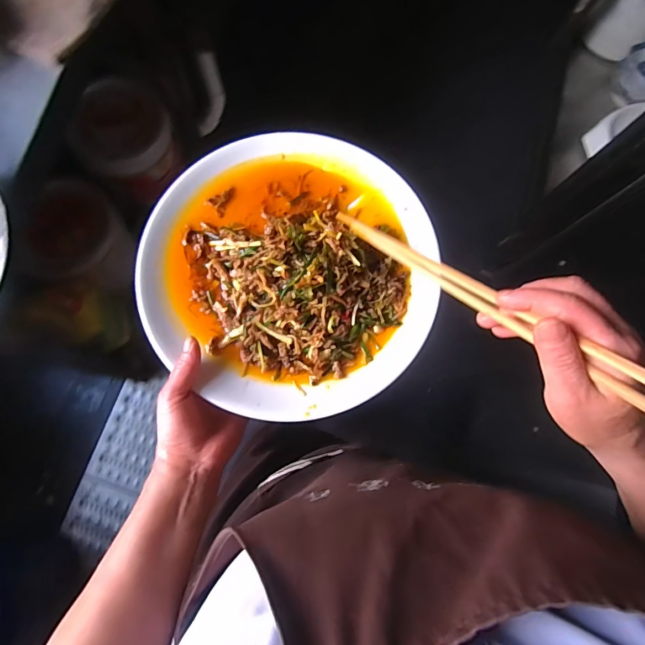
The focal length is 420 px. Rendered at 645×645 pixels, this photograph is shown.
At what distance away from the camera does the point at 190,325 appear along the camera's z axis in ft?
1.34

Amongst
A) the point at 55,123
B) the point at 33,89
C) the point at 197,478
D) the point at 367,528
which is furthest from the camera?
the point at 55,123

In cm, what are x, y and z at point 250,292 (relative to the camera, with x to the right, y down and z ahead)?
(-7.1, -3.0, 40.8)

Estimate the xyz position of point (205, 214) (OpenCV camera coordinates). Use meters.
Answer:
(-0.125, -0.116, 0.439)

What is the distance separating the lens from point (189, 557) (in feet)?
1.14

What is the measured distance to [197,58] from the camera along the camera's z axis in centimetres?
112.4

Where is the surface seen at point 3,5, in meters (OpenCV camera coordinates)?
(-0.490, -0.488, 0.611)

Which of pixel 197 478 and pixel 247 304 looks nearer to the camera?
pixel 197 478

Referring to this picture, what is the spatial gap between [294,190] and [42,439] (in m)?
1.16

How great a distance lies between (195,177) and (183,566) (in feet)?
1.18

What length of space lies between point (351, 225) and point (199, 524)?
0.968ft

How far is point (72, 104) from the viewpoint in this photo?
879mm

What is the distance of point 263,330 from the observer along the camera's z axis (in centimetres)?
40.2

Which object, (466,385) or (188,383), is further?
(466,385)

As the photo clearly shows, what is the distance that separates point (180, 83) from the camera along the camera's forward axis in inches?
43.58

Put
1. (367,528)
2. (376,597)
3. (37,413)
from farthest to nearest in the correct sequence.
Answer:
(37,413)
(367,528)
(376,597)

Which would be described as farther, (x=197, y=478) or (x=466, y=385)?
(x=466, y=385)

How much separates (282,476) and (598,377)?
0.32 metres

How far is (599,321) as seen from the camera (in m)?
0.25

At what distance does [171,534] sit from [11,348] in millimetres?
1035

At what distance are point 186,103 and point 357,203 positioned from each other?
1.00 meters

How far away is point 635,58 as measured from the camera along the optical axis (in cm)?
133.8

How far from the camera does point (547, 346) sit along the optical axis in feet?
0.83
